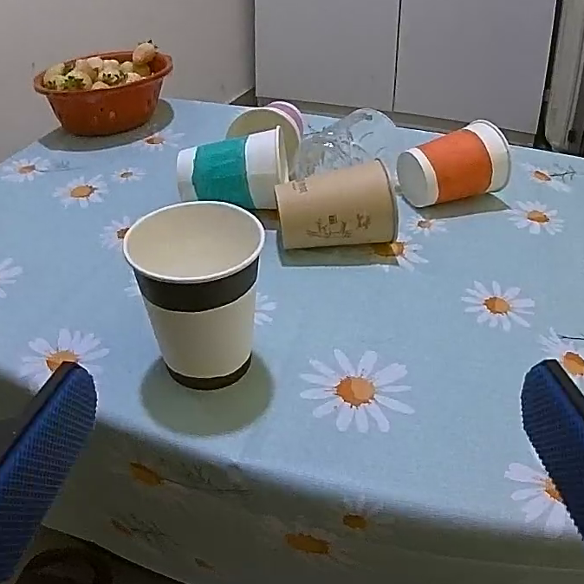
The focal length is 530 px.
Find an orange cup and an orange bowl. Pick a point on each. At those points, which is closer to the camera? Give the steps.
Orange cup: at (463, 165), depth ≈ 46.1 cm
Orange bowl: at (116, 109), depth ≈ 59.6 cm
Depths: 46.1 < 59.6
Answer: orange cup
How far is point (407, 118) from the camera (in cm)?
178.1
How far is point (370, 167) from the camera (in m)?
0.405
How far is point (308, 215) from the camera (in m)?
0.393
